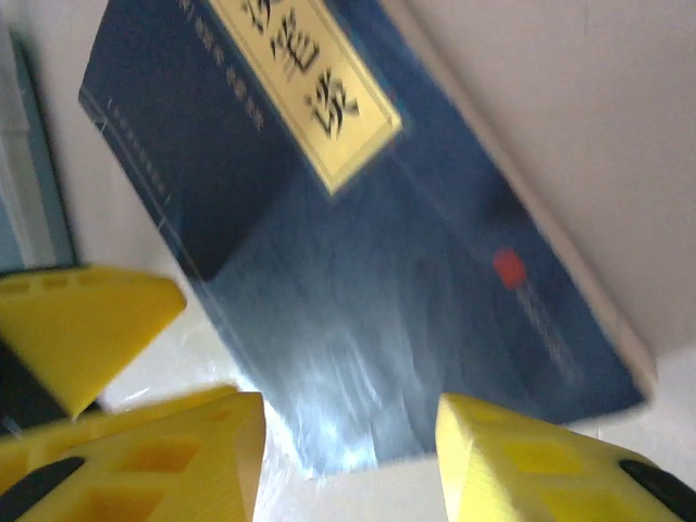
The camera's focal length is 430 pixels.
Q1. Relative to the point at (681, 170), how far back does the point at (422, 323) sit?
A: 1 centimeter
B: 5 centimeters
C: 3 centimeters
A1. C

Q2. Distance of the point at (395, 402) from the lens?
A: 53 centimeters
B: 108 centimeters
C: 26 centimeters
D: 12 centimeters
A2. D

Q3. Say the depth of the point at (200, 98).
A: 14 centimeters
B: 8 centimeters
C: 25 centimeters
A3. A

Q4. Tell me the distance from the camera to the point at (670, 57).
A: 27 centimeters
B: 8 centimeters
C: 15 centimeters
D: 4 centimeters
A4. B

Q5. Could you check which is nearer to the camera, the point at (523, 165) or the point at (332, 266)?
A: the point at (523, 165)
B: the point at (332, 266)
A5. A

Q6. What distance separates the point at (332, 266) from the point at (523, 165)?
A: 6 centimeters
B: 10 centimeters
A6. A

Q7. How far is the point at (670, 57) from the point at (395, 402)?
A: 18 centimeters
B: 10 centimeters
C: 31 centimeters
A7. B

